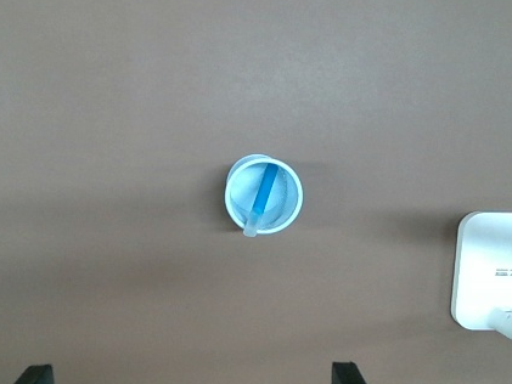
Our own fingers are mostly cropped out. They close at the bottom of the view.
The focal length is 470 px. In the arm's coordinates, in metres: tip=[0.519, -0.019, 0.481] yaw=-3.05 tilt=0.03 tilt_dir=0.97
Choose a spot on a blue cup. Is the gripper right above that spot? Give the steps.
Blue cup: pixel (285, 212)
Spot straight below the gripper: (219, 194)
Offset right in the picture ≈ 0.081 m
Offset up in the picture ≈ -0.014 m
Picture right, in the arm's axes = (cos(yaw), sin(yaw)) = (cos(-3.05), sin(-3.05)) = (-0.996, -0.091)
Picture up, in the arm's axes = (-sin(yaw), cos(yaw)) = (0.091, -0.996)
Move = offset right × picture right + offset up × picture up = 0.081 × (-0.996, -0.091) + (-0.014) × (0.091, -0.996) = (-0.082, 0.007) m
New position = tip + move = (0.519, -0.019) + (-0.082, 0.007) = (0.437, -0.012) m
Length of the move = √((-0.082)² + 0.007²) = 0.082 m
Lined up (within 0.02 m)? 0.082 ≥ 0.02, so no
